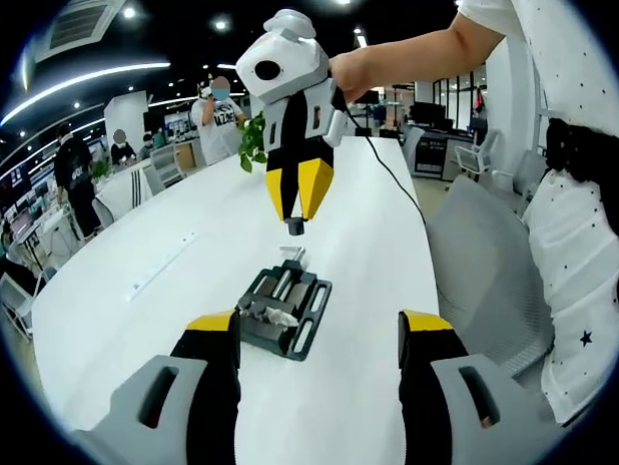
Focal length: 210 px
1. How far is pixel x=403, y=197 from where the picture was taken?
62.9 cm.
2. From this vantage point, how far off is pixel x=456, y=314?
26.0 cm.
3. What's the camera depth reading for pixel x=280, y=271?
35.2 cm.
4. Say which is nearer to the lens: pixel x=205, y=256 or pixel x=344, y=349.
Pixel x=344, y=349.
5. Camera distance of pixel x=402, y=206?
57.7 cm.
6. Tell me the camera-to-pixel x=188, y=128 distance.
500.6 cm.
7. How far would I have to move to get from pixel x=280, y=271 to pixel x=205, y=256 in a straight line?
21.9 cm.
